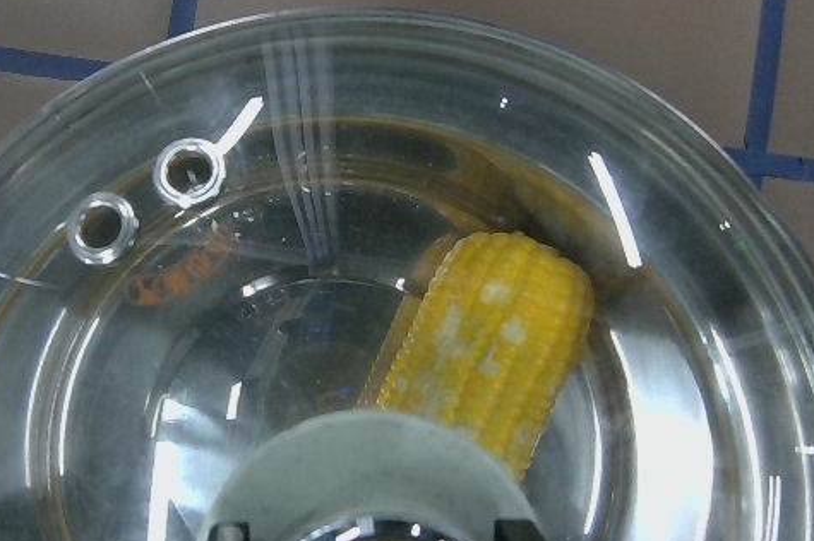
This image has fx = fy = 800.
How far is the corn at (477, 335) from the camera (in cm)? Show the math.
Real size ≈ 4.8 cm
Edges: (419, 307), (565, 378)
Size in pixels = √((565 - 419)² + (378 - 307)²) = 162 px
Distance from the camera = focal length × real size / size in pixels = 800 × 4.8 / 162 = 23.7 cm
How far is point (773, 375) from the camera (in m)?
0.197
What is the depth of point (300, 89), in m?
0.205
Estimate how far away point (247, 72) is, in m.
0.201
